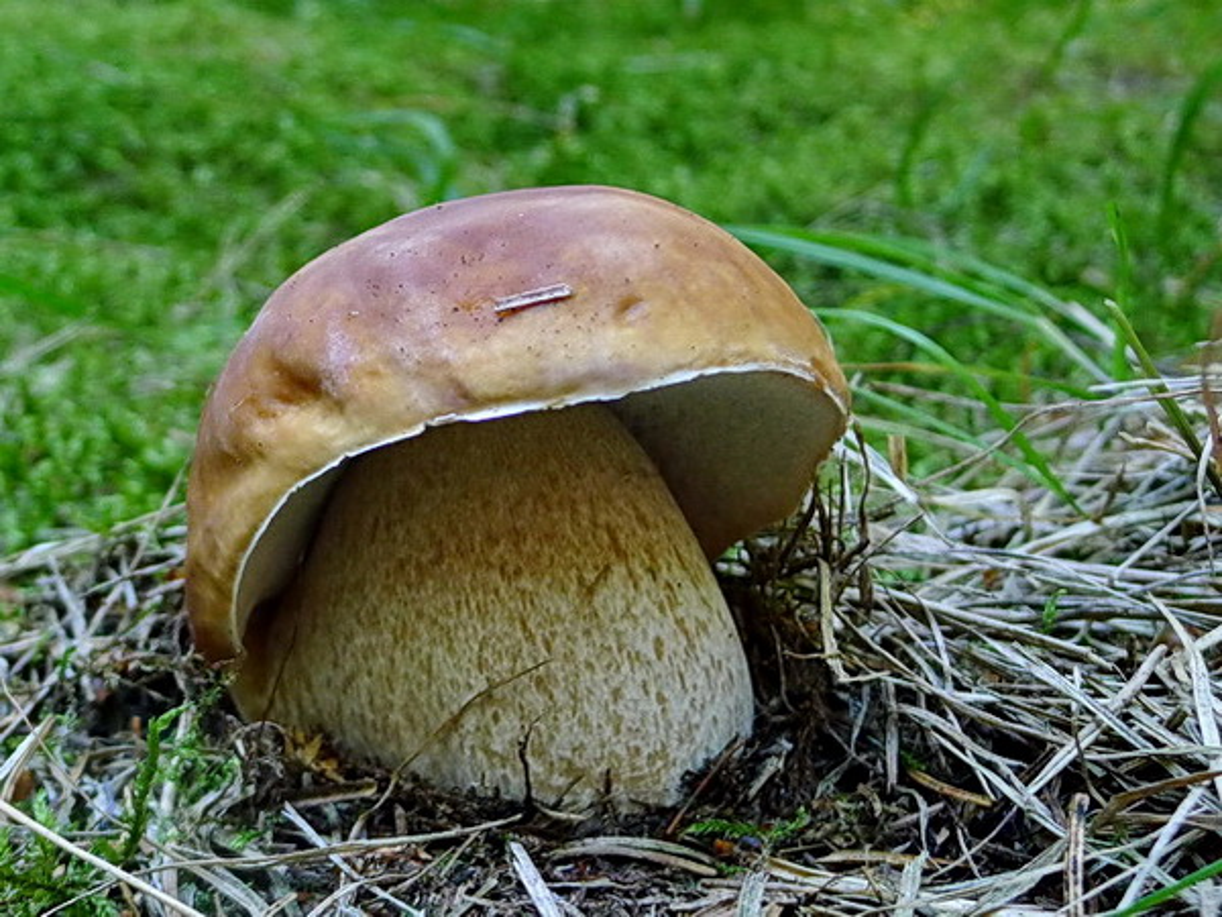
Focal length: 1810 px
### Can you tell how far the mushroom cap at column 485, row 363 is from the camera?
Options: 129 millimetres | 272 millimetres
272 millimetres

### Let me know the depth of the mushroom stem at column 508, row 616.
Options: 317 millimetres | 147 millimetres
317 millimetres

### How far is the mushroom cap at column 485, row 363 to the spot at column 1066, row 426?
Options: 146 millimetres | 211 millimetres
211 millimetres

